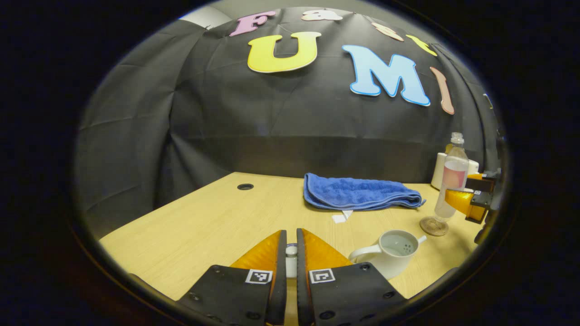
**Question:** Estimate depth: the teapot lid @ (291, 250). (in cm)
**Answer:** 9.5 cm

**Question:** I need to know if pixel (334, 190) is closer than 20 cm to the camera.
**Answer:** no

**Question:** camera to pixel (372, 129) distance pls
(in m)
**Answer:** 0.470 m

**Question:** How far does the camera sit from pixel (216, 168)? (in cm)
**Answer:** 66.2 cm

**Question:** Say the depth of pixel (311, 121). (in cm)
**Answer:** 51.5 cm

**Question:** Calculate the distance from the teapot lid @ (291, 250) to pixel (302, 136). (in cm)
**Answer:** 48.7 cm

